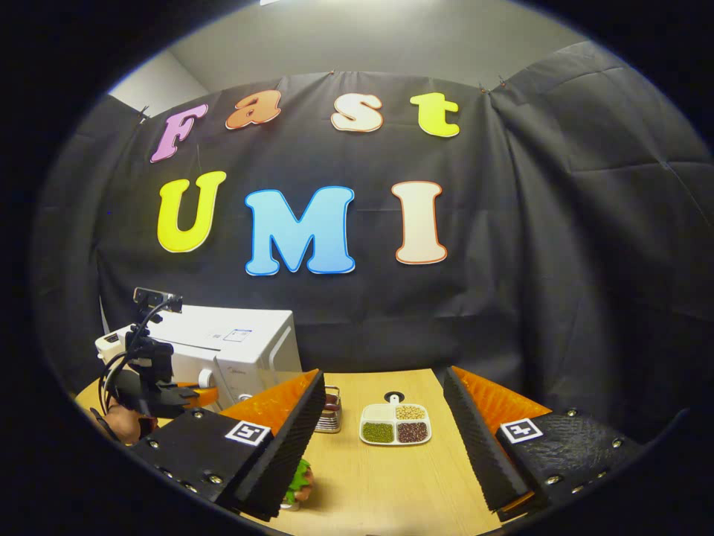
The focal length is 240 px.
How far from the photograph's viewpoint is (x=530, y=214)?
1.938ft

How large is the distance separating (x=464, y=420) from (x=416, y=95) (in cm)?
109.6

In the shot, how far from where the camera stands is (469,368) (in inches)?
27.23

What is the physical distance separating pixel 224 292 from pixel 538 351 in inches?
41.61

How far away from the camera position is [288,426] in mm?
78

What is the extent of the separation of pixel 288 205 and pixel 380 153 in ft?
1.185

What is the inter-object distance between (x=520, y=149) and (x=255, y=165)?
3.050ft

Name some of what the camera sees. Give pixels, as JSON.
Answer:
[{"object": "metal holder", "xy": [329, 411]}]

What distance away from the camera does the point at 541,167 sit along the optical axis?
1.768ft

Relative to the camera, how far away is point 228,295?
2.327 ft

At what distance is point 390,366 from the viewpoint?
2.368ft

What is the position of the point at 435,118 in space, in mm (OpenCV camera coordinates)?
(281, -658, 711)

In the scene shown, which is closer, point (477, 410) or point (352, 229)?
point (477, 410)

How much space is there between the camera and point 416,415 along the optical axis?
0.445m

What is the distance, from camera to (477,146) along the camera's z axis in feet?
2.291

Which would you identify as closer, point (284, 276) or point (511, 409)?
point (511, 409)

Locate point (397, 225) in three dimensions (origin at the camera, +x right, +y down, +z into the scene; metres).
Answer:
(0.127, -0.151, 0.737)
